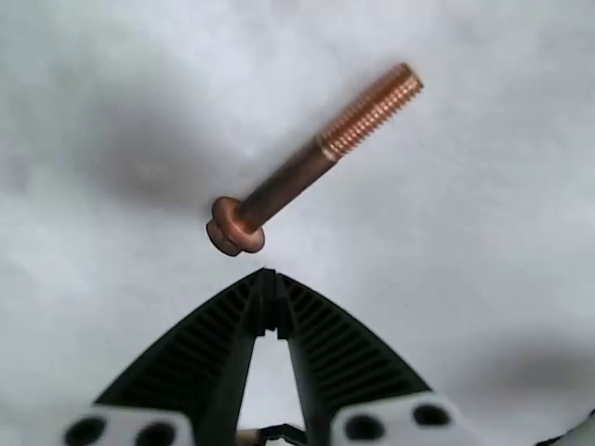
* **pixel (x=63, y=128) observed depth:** 5.0in
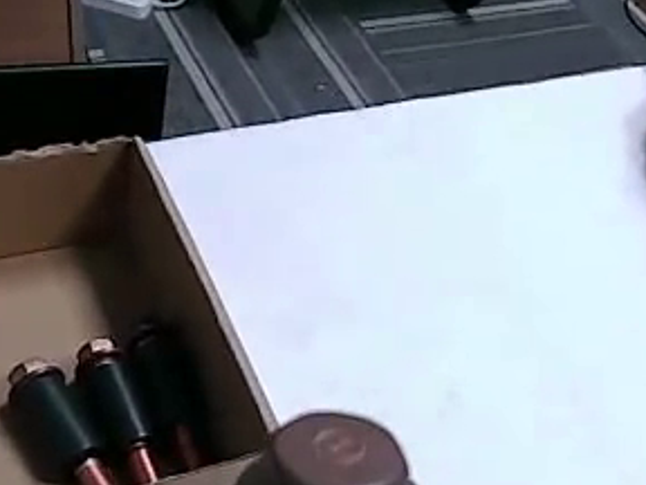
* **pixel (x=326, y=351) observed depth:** 15.8in
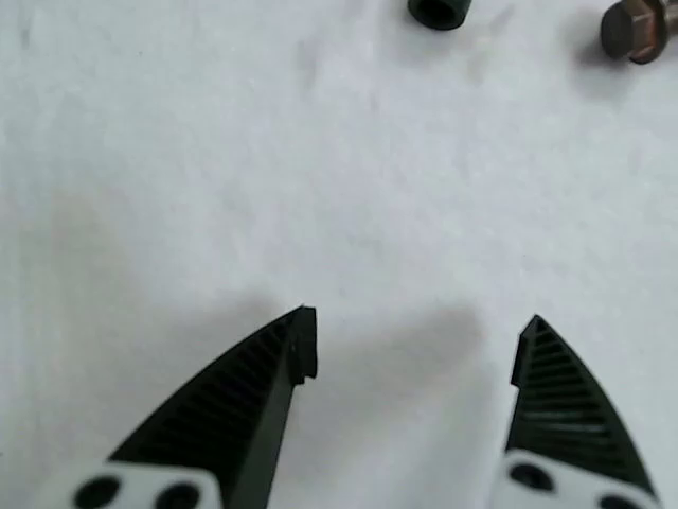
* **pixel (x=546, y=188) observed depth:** 6.1in
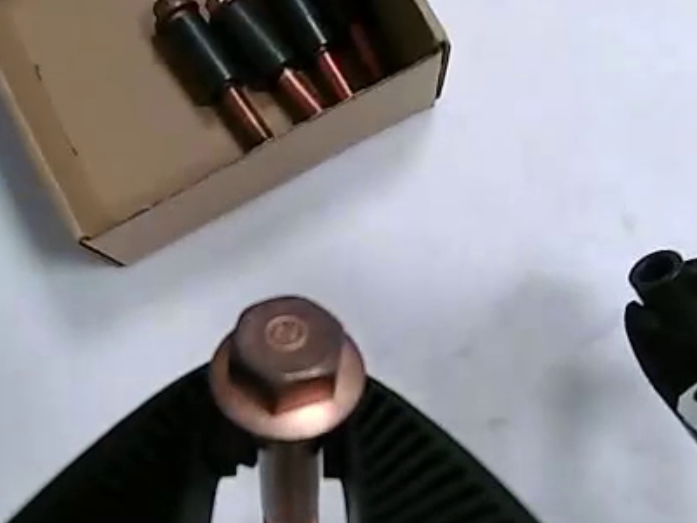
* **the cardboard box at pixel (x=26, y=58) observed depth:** 13.0in
